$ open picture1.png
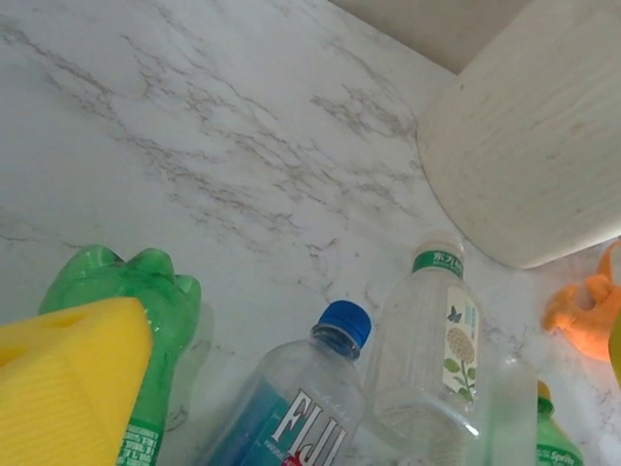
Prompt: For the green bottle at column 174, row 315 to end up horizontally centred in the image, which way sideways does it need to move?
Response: right

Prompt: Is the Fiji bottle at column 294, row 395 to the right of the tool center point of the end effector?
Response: no

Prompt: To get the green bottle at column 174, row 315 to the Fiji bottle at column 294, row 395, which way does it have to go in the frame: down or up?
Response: down

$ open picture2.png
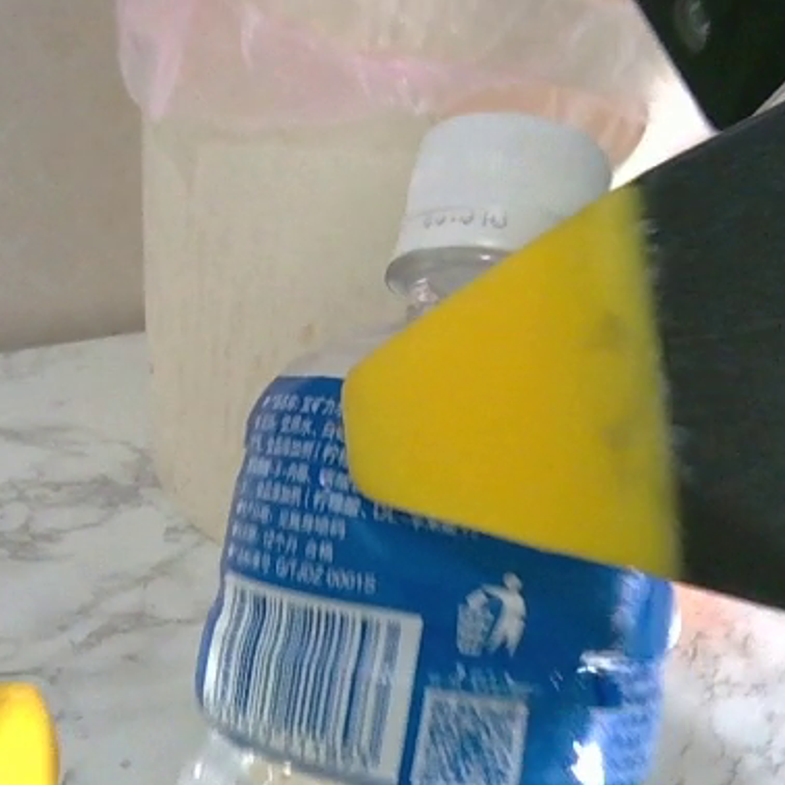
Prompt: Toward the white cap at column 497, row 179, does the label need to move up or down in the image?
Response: up

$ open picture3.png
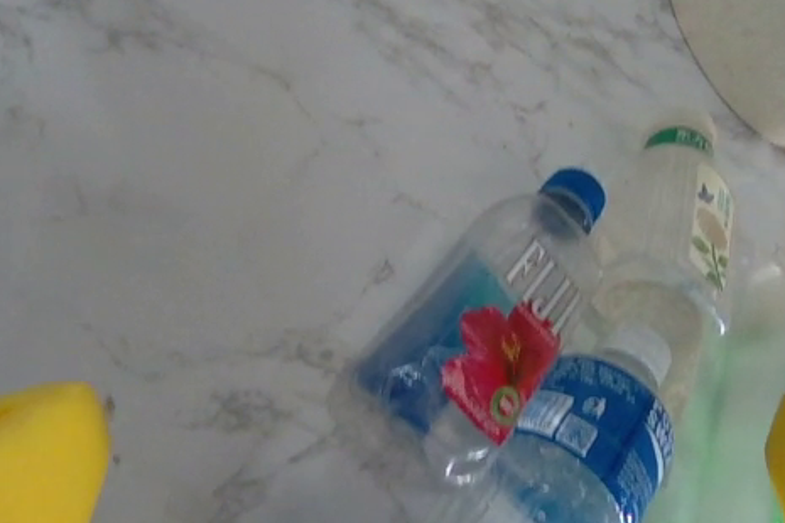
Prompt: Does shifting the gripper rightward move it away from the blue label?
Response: no

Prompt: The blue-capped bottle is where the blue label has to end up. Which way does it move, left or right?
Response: left

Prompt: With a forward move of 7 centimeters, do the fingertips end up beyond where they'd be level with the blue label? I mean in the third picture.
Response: no

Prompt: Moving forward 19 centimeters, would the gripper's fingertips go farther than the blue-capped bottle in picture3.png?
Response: yes

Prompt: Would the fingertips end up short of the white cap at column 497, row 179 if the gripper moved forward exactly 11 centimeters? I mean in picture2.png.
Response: no

